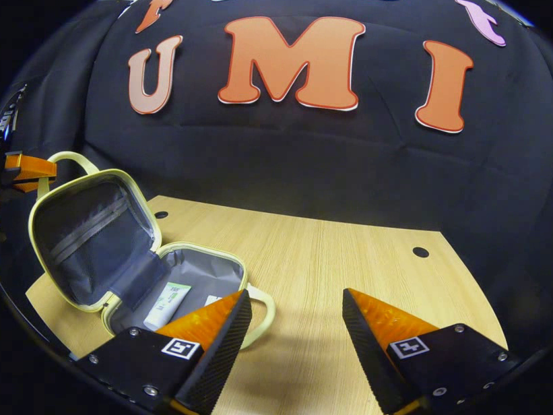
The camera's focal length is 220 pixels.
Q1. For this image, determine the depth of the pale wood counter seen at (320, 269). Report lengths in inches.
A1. about 19.3in

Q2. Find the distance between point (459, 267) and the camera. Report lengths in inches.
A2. about 18.0in

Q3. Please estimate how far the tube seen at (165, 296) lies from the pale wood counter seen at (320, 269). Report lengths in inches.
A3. about 13.6in

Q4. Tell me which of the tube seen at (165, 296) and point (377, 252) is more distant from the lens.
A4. point (377, 252)

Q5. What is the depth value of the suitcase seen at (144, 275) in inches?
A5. about 13.5in

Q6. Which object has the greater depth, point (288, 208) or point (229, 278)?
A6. point (288, 208)

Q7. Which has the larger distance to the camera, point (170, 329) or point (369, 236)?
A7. point (369, 236)

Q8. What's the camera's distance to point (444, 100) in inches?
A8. about 14.6in

